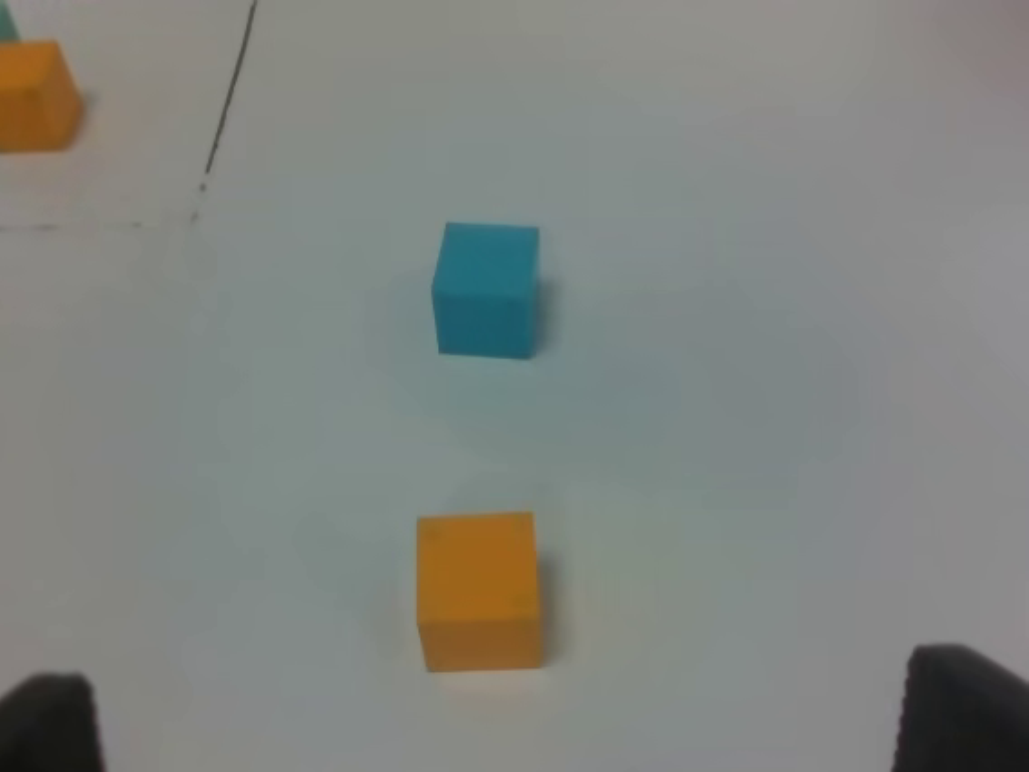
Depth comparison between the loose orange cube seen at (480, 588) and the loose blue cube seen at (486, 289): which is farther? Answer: the loose blue cube
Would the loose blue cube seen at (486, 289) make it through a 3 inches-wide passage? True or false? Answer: true
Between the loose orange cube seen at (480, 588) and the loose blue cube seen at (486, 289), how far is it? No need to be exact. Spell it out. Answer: five inches
